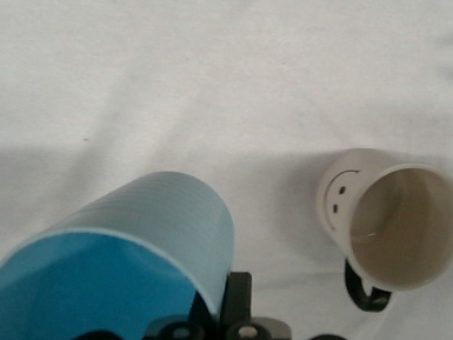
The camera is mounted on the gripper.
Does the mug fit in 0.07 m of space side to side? no
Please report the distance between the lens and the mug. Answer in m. 0.395
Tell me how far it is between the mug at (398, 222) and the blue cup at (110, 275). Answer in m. 0.269
